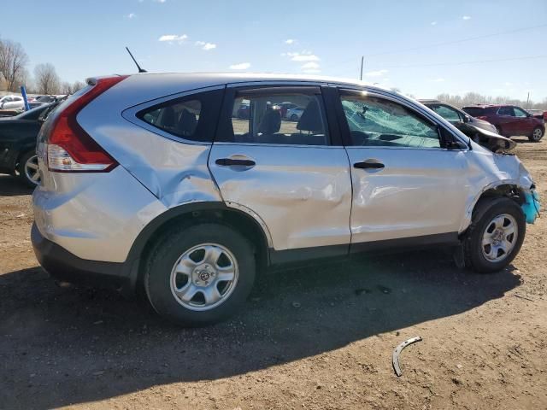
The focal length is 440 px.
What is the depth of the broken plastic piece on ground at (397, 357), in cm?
296.1
